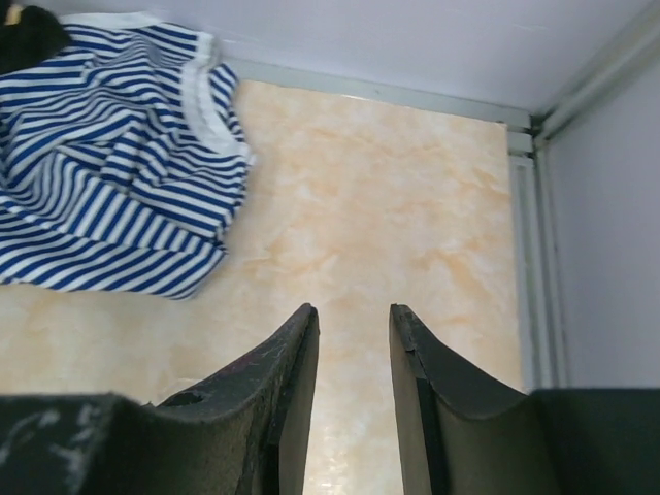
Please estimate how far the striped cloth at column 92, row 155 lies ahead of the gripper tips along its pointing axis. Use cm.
17.6 cm more.
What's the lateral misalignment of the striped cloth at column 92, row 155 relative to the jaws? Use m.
Around 0.192 m left.
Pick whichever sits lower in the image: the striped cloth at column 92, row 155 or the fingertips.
The fingertips are lower in the image.
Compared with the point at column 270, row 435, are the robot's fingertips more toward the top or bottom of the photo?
The robot's fingertips are nearer the top of the photo than the point at column 270, row 435.
